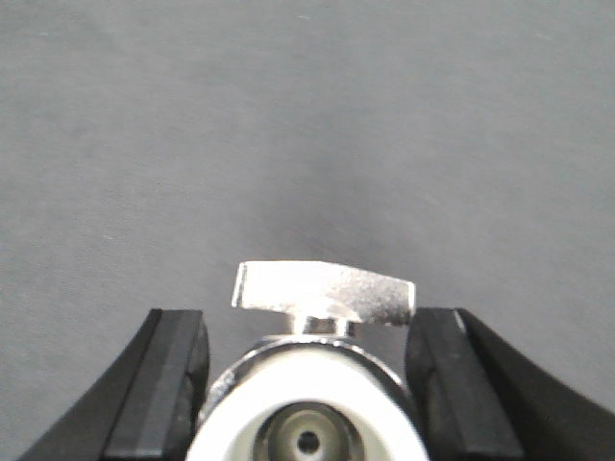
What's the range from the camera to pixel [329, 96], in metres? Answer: Roughly 0.453m.
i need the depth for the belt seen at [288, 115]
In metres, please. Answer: Roughly 0.444m.
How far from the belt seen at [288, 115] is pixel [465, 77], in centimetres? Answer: Roughly 17.2cm.
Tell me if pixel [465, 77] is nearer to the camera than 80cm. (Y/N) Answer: Y.
